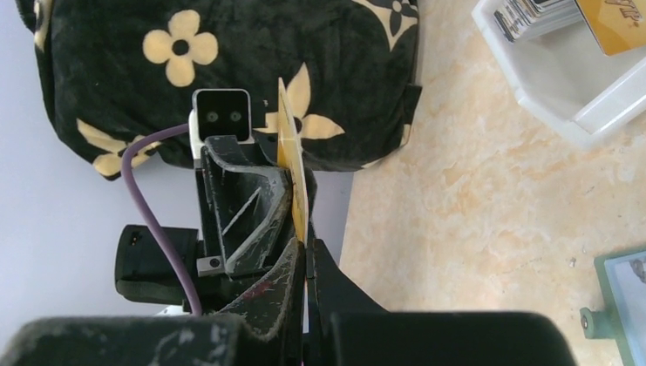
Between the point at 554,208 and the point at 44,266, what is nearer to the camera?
the point at 554,208

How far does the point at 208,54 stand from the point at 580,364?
0.562 m

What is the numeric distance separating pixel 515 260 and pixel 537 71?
0.186 meters

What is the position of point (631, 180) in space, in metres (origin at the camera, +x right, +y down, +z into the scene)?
(0.244, -0.002, 0.297)

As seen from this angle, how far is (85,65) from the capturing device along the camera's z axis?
1.764 feet

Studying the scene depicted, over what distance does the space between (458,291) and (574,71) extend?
0.880ft

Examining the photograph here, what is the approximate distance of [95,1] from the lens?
1.736 ft

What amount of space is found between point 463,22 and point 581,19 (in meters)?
0.221

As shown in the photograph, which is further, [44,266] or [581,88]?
[44,266]

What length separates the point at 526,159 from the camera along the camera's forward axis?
397 millimetres

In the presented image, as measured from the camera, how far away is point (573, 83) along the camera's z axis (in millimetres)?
354

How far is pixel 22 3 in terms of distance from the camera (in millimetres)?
564

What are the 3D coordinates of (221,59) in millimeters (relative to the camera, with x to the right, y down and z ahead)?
(-148, -180, 552)

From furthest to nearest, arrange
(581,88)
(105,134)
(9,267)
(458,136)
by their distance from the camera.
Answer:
(9,267)
(105,134)
(458,136)
(581,88)

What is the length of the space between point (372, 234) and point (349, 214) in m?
0.119

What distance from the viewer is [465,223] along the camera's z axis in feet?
1.528

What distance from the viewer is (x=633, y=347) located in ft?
0.880

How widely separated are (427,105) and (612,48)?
0.302 metres

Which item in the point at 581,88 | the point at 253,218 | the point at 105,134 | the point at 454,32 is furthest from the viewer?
the point at 105,134

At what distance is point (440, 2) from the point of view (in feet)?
1.978

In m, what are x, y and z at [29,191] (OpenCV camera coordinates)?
(-0.514, 0.014, 0.647)

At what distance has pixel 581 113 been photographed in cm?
29.9
